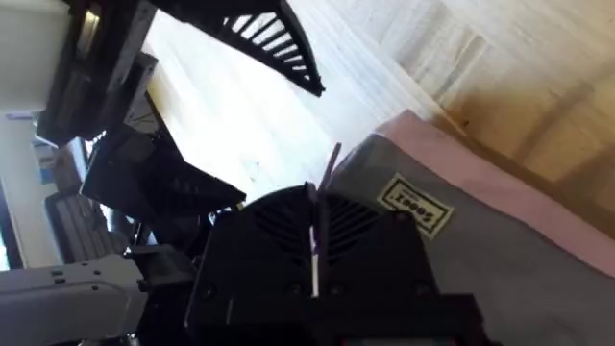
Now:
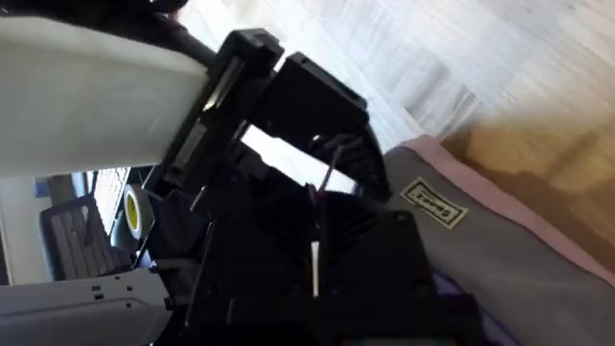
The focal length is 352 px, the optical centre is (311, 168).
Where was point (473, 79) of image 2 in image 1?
[479, 16]
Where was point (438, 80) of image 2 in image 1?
[436, 22]
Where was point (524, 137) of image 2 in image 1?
[546, 88]
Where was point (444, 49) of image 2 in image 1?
out of view
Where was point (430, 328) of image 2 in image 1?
on the gripper
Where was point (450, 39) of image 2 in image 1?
out of view
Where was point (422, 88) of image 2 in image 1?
[417, 35]
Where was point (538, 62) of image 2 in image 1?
out of view
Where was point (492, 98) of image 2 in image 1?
[504, 40]
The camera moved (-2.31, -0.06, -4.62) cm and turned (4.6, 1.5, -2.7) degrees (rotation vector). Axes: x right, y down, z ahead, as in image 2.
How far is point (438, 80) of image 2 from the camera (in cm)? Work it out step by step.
Same point in image 1: (436, 22)
Lens distortion: small
With the camera's turn undone = (436, 22) rotated by (-4.6, -1.5, 2.7) degrees = (428, 61)
Disparity in y = 61 − 80 = -19 px
Pixels from centre = 61 − 168 = -107 px
Depth = (focal length × move down − pixels from centre × move ahead) ÷ disparity = (352 × (-0.06) − (-107) × (-4.62)) ÷ (-19) = (-21.12 − 494.34) ÷ (-19) = -515.46 ÷ (-19) = 27.1 cm
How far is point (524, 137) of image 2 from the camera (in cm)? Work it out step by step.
Same point in image 1: (546, 88)
Lens distortion: small
With the camera's turn undone = (546, 88) rotated by (-4.6, -1.5, 2.7) degrees = (533, 129)
Disparity in x = 533 − 524 = 9 px, too small to triangulate
Estimated depth ≈ 23.7 cm
